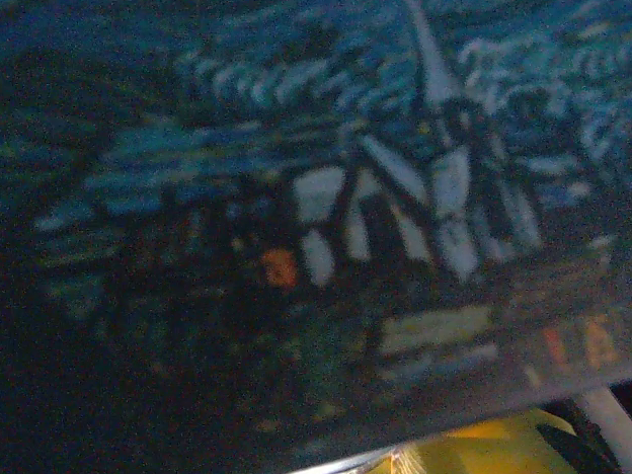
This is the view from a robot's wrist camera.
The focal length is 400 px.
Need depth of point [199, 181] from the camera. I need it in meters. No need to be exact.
~0.07 m

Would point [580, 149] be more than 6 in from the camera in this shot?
No

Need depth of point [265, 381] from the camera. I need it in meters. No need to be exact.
~0.06 m

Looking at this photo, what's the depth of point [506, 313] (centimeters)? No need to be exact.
~7 cm

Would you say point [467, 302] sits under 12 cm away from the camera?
Yes

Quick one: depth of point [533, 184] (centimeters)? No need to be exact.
~8 cm

